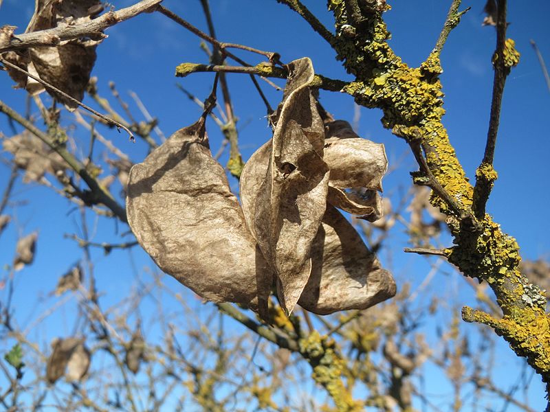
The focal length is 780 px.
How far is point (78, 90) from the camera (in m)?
0.26
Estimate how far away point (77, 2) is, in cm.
24.9
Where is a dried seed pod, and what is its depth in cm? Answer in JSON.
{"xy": [194, 220], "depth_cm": 20.6}
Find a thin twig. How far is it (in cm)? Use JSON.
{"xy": [258, 71], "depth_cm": 20.9}
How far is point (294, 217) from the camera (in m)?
0.19
